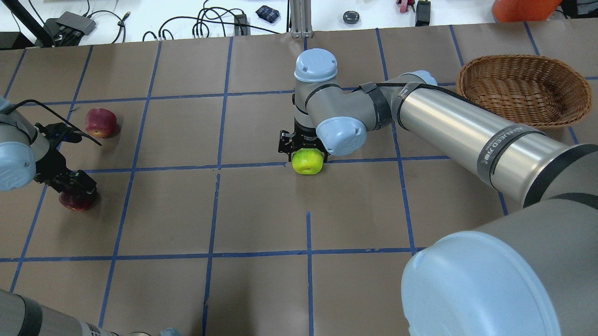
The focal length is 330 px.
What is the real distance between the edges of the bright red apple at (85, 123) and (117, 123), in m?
0.075
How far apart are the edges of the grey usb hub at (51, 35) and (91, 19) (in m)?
0.152
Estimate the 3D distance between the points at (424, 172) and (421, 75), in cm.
36.0
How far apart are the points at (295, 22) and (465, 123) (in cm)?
75.8
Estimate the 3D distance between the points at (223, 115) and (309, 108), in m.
0.458
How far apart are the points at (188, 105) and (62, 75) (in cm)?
46.0
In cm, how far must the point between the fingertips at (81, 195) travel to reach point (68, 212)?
6.8
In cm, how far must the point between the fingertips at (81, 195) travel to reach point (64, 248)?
13.6
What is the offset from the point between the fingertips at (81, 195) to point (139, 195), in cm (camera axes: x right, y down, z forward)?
13.8, 0.1, 2.6
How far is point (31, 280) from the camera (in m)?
0.798
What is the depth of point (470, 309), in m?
0.197
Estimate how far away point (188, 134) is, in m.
0.942
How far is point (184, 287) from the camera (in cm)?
76.9
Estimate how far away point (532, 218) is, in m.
0.238
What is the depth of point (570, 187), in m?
0.271
